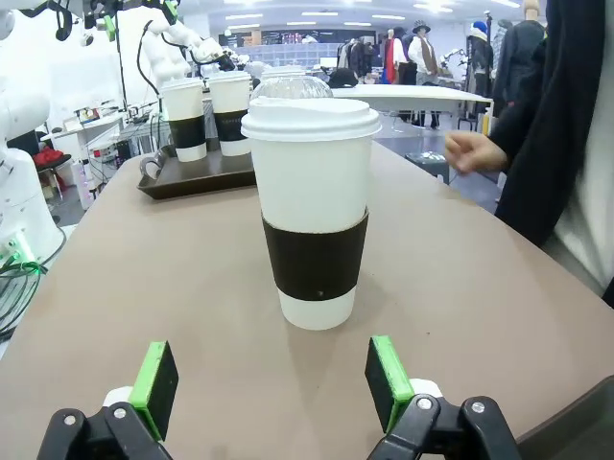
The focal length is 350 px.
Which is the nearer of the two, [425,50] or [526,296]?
[526,296]

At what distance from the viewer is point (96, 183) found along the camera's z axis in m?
2.21

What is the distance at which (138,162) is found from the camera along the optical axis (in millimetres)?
739

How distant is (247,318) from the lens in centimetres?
28.5

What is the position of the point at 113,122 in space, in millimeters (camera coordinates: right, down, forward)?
(-1321, -800, 2019)

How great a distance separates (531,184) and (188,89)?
0.60m

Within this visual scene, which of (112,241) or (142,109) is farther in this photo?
(142,109)

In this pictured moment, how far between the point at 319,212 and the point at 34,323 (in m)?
0.31

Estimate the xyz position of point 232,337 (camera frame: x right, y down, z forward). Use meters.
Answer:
(-0.060, 0.078, 0.264)

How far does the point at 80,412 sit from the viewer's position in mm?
74

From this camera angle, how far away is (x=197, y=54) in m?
2.12

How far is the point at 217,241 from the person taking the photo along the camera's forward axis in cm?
40.0

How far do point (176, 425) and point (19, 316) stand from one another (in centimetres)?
51.8

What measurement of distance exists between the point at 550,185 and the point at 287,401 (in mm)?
391

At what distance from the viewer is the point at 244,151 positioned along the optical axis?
67.4 cm

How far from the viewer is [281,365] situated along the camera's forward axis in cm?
23.9

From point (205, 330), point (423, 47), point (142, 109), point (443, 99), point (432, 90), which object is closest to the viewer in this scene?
point (205, 330)

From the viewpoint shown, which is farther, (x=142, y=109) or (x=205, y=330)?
(x=142, y=109)

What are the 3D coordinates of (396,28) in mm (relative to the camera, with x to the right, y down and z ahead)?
(1560, -3708, 5173)

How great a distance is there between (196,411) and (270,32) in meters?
6.24

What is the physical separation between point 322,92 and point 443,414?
295mm

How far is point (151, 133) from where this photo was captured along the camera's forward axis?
2098 millimetres

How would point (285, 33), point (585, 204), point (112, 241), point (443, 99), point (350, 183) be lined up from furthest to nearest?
point (285, 33) → point (443, 99) → point (112, 241) → point (585, 204) → point (350, 183)
